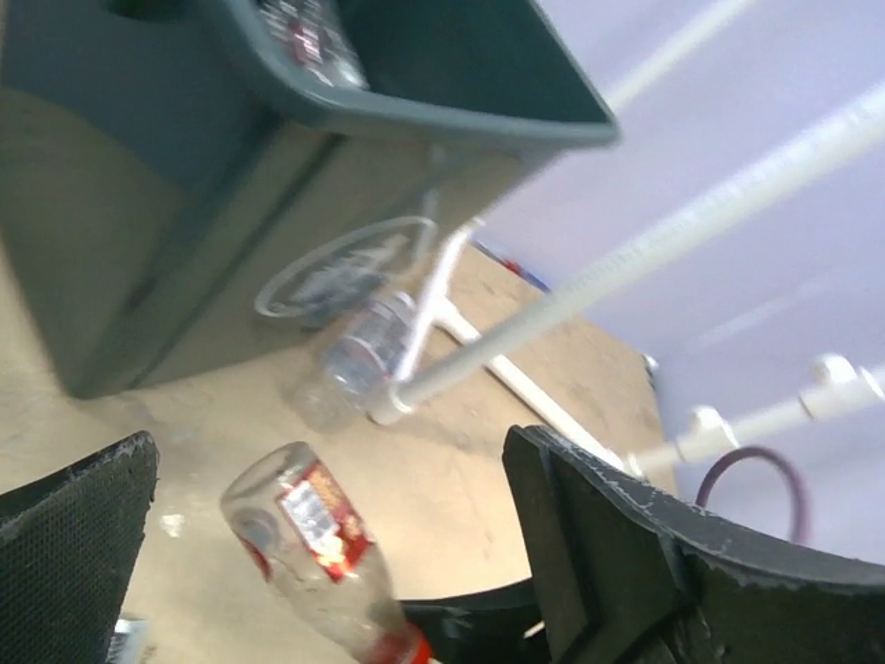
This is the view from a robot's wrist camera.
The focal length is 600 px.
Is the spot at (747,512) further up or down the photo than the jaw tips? In the photo, the spot at (747,512) appears further down.
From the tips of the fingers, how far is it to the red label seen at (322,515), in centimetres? About 16.4 cm straight-line.
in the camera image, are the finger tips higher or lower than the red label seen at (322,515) The finger tips are higher in the camera image.
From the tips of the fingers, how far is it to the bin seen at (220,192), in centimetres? About 13.6 cm straight-line.
